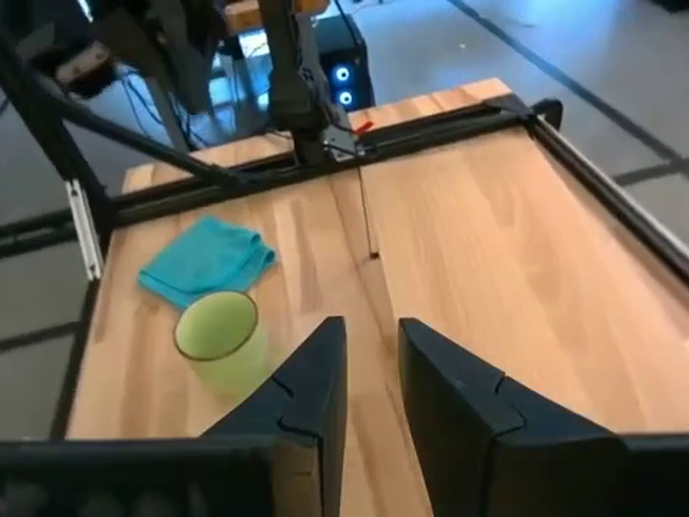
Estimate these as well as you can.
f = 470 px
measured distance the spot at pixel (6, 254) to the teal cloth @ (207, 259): 38.3 cm.
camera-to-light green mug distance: 49.4 cm.
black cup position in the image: Not visible.
